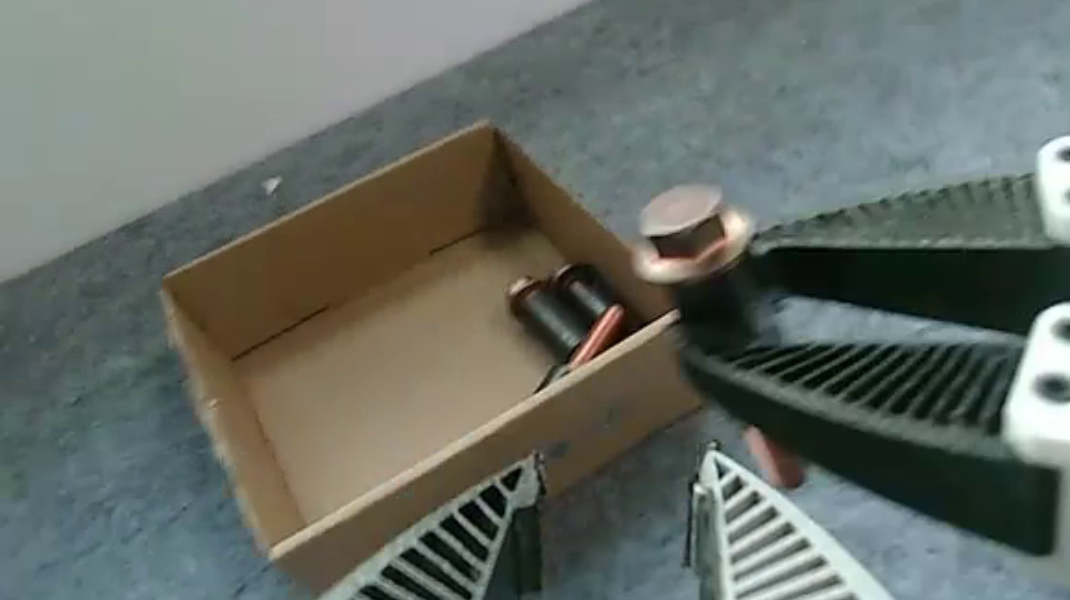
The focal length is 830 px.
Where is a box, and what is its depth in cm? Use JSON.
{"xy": [363, 368], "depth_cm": 34.7}
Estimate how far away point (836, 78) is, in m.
0.42
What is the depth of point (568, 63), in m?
0.48
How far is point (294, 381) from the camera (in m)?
0.35
